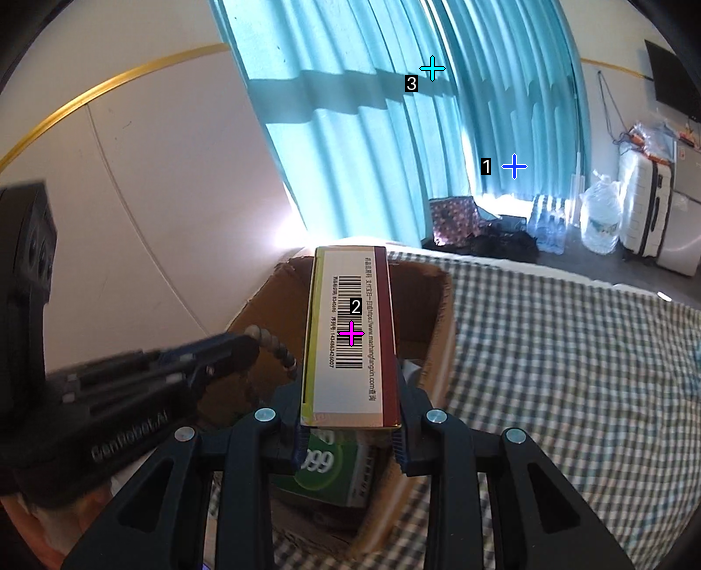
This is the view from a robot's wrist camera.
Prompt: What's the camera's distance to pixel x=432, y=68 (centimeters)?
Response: 109.5

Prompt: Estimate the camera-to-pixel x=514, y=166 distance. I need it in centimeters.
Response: 147.8

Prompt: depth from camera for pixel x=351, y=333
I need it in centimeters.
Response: 9.5

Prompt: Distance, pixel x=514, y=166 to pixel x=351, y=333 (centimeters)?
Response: 200.6

